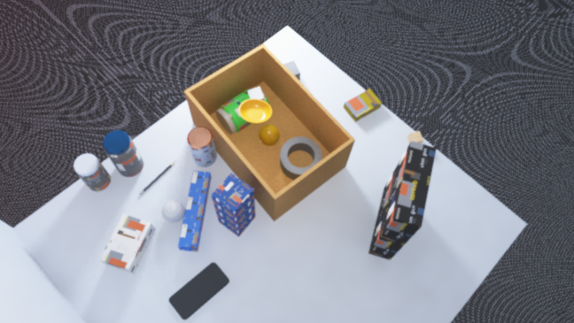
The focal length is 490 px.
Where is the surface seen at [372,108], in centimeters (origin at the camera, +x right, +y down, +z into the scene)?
(25.5, -15.9, 143.5)

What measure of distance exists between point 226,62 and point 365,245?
159.6 centimetres

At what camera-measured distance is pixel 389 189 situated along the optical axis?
122.8 centimetres

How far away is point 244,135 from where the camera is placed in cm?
141.0

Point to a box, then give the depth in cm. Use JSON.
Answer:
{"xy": [362, 105], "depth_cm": 143.7}

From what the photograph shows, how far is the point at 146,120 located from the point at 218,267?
1375 millimetres

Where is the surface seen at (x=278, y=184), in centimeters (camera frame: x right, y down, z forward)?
(-2.3, 6.3, 135.0)

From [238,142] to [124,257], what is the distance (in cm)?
42.8

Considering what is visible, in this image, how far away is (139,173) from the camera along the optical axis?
1347mm

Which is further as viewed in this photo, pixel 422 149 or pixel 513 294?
pixel 513 294

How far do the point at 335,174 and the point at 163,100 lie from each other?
1.390 m

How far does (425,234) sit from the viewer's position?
4.290 ft

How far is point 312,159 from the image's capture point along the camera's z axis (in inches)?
54.54

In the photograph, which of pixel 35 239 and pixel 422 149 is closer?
pixel 422 149

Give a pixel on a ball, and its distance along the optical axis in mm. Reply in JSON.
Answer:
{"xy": [173, 211], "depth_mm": 1252}

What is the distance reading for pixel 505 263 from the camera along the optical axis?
7.177ft

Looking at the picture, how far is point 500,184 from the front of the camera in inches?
92.55

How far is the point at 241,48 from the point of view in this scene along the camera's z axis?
263.7cm
